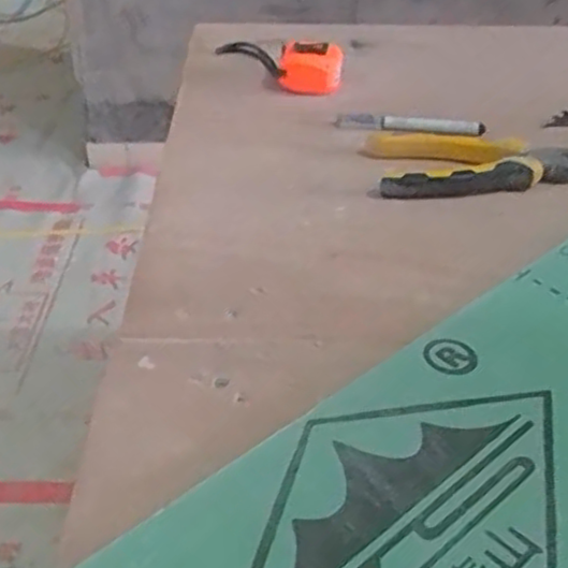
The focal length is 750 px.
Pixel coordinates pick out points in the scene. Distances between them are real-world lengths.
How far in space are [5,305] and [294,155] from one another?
3.858 ft

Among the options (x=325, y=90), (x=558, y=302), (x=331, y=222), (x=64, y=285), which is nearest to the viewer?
(x=558, y=302)

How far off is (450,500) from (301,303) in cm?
18.0

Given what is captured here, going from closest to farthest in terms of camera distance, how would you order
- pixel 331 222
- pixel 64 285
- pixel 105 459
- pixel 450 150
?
pixel 105 459
pixel 331 222
pixel 450 150
pixel 64 285

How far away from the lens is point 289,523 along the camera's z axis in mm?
354

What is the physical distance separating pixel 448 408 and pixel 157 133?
5.912 feet

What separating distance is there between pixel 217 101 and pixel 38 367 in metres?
0.967

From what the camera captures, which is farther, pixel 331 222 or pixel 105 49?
pixel 105 49

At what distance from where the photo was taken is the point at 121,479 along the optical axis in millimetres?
377

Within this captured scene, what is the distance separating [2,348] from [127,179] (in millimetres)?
723

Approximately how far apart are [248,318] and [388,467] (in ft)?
0.486

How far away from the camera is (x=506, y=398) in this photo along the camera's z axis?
42.6 centimetres

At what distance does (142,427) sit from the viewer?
1.339 ft

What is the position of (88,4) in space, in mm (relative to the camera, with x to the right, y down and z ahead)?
(-491, -700, 1875)

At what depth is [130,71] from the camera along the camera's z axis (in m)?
2.016

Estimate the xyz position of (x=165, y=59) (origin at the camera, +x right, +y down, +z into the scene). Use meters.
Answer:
(-0.309, -0.586, 1.957)

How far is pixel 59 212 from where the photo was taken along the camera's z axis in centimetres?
197.5

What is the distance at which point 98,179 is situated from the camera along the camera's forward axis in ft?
7.004

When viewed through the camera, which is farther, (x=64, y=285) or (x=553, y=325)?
(x=64, y=285)

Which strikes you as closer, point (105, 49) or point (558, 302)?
point (558, 302)

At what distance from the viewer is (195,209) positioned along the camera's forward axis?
60.7cm

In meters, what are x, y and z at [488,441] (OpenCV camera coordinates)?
(0.108, 0.083, 0.402)

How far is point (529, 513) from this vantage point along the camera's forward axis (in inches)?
14.32
